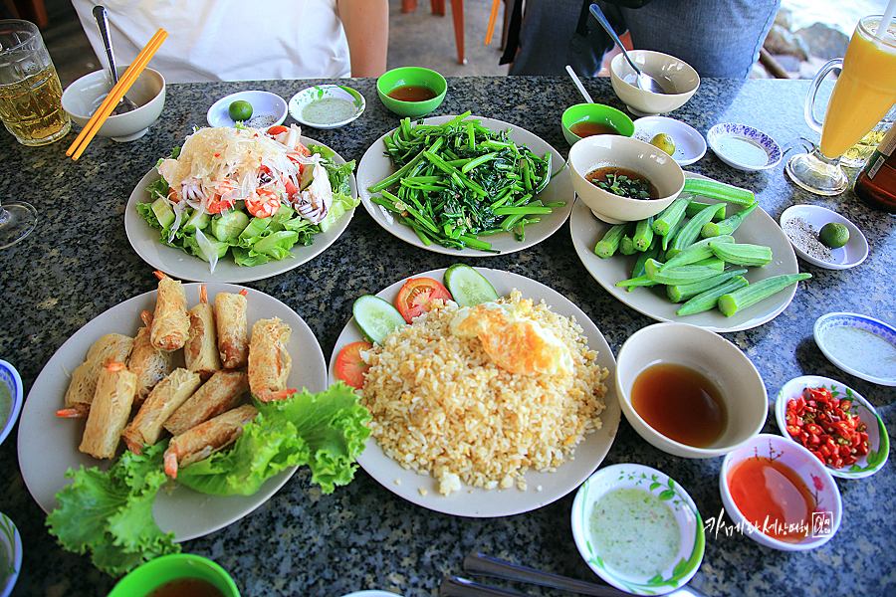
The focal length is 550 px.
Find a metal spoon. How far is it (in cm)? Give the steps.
Pixel: (112, 59)
Endpoints: (97, 6), (125, 111)
Apparent size = sqrt((125 - 97)**2 + (111 - 6)**2) = 109 px
True size ~ 12.8 cm
Depth = focal length * true size / apparent size = 550 * 12.8 / 109 = 64.6 cm
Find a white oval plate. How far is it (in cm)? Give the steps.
Pixel: (66, 436)
Endpoints: (21, 454), (326, 364)
Apparent size = sqrt((326 - 21)**2 + (454 - 364)**2) = 318 px
True size ~ 23.5 cm
Depth = focal length * true size / apparent size = 550 * 23.5 / 318 = 40.6 cm
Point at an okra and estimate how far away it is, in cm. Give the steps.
Pixel: (757, 293)
Endpoints: (719, 307), (810, 274)
Apparent size = sqrt((810 - 719)**2 + (307 - 274)**2) = 97 px
True size ~ 9.2 cm
Depth = focal length * true size / apparent size = 550 * 9.2 / 97 = 52.2 cm
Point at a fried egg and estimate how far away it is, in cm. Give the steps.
Pixel: (514, 338)
Endpoints: (457, 311), (572, 367)
Apparent size = sqrt((572 - 457)**2 + (367 - 311)**2) = 128 px
True size ~ 10.2 cm
Depth = focal length * true size / apparent size = 550 * 10.2 / 128 = 43.8 cm
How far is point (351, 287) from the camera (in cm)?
55.3
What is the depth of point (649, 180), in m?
0.591
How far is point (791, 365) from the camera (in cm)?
50.3
